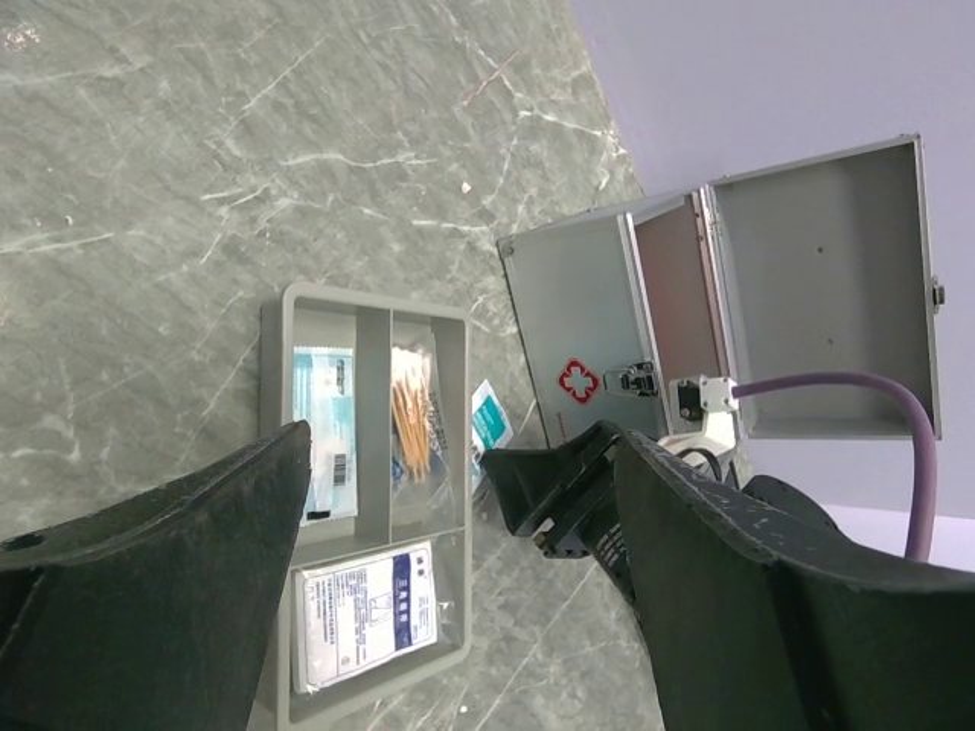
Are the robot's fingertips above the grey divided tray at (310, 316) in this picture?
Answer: No
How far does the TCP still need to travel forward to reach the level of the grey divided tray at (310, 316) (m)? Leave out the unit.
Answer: 0.167
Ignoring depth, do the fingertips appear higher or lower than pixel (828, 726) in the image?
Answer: Higher
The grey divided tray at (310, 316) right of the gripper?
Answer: No
